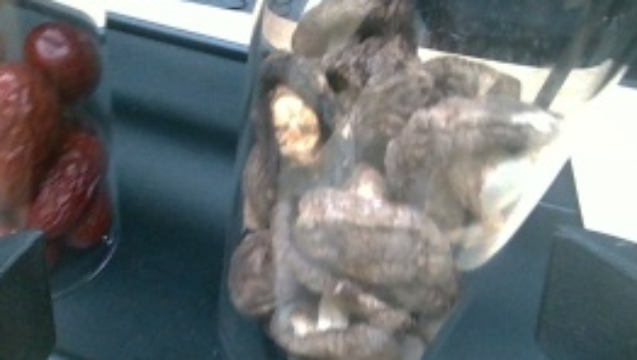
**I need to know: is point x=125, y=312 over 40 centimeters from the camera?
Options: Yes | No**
No

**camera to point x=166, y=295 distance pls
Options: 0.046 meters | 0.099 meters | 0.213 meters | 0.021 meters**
0.213 meters

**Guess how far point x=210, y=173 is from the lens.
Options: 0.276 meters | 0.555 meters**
0.276 meters

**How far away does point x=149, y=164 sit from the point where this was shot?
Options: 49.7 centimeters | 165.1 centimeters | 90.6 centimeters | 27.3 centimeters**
27.3 centimeters

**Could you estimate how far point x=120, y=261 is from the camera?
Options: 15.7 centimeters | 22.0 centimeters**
22.0 centimeters

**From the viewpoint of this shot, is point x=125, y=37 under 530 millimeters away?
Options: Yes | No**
Yes

